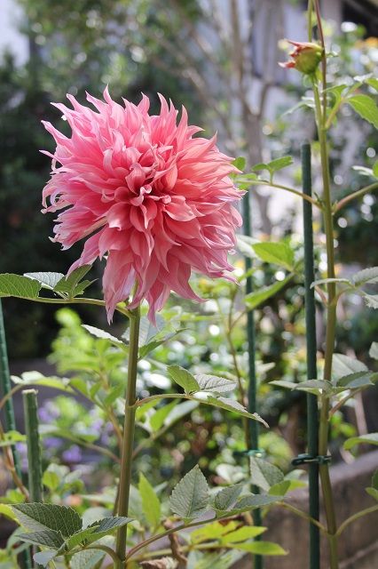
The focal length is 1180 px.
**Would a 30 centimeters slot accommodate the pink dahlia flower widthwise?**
Yes.

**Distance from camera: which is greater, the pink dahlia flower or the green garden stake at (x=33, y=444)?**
The green garden stake.

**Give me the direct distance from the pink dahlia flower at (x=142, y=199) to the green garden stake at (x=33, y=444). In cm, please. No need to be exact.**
35 centimeters.

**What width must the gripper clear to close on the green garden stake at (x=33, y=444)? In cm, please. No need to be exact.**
1 centimeter.

